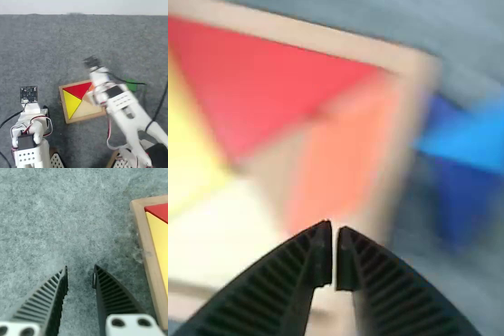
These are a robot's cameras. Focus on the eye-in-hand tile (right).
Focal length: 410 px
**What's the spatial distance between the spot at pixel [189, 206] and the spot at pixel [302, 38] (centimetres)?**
Approx. 7.8 cm.

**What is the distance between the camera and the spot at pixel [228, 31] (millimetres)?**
Approx. 157 mm.

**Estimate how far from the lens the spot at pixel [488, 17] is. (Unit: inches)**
Approx. 6.3 in.

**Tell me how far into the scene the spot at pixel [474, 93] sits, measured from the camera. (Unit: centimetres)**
Approx. 16.0 cm.

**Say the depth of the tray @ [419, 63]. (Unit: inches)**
Approx. 6.0 in.

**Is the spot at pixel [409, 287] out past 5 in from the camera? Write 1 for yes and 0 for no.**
0

